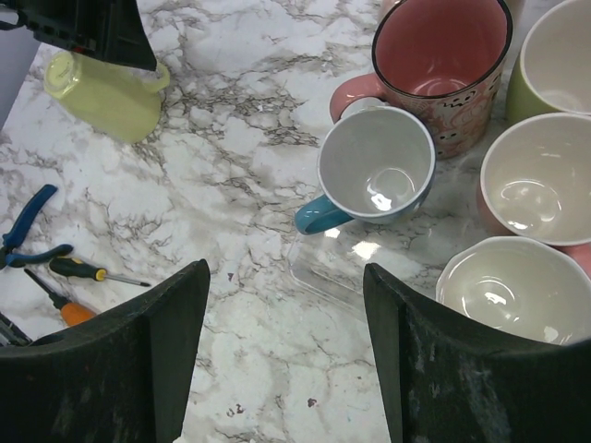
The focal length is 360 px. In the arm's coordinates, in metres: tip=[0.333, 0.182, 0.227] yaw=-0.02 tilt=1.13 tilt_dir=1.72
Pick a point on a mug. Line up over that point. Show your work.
Mug: at (376, 159)
Going straight down, the gripper lands at: (372, 292)
Error right in the picture ≈ 0.019 m
Error up in the picture ≈ 0.112 m
Picture right, in the arm's axes = (cos(yaw), sin(yaw)) = (cos(-0.02), sin(-0.02)) = (1.000, -0.020)
Picture up, in the arm's axes = (-sin(yaw), cos(yaw)) = (0.020, 1.000)
Move = error right · picture right + error up · picture up = 0.019 · (1.000, -0.020) + 0.112 · (0.020, 1.000) = (0.021, 0.112) m
Goal = tip + move = (0.333, 0.182) + (0.021, 0.112) = (0.354, 0.294) m
Distance to move = √(0.021² + 0.112²) = 0.114 m
Lined up to begin with (within 0.02 m)? 0.114 ≥ 0.02, so no
